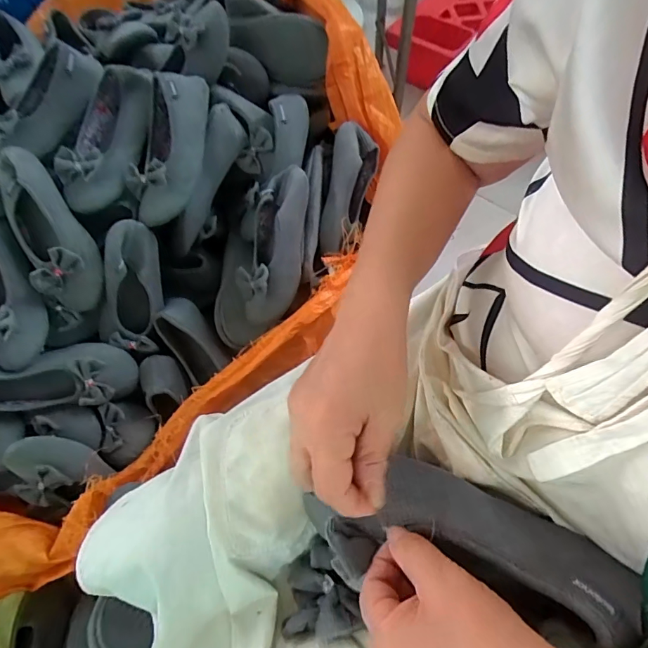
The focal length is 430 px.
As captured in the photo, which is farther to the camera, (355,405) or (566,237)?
(355,405)

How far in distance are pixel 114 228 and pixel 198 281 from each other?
0.169 meters

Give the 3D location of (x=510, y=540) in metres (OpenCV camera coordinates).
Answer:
(0.122, 0.141, 0.282)

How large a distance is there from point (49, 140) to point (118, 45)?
252 mm

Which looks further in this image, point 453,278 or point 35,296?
point 35,296

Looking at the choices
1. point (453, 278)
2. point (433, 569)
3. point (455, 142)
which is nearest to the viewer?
point (433, 569)

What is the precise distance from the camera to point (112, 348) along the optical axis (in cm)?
67.3

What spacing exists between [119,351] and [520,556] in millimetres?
607

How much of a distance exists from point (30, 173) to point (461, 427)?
2.236ft

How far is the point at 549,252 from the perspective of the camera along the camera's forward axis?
22.2 cm

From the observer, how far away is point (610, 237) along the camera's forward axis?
181mm

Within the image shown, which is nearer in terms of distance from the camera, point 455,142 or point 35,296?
point 455,142

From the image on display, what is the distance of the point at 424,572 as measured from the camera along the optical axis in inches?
10.07

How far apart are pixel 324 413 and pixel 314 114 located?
0.668 meters

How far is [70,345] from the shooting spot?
693 mm

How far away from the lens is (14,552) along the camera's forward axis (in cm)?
57.8

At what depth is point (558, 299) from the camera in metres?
0.218

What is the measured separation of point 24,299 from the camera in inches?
25.68

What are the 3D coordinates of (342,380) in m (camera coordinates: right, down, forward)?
(0.011, 0.034, 0.261)

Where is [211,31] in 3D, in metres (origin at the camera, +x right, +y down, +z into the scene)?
(-0.179, -0.468, 0.693)

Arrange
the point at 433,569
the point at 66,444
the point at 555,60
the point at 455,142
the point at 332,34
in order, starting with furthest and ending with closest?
1. the point at 332,34
2. the point at 66,444
3. the point at 455,142
4. the point at 433,569
5. the point at 555,60

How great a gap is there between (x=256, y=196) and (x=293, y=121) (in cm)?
13.8

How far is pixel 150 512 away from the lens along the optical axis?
1.181ft
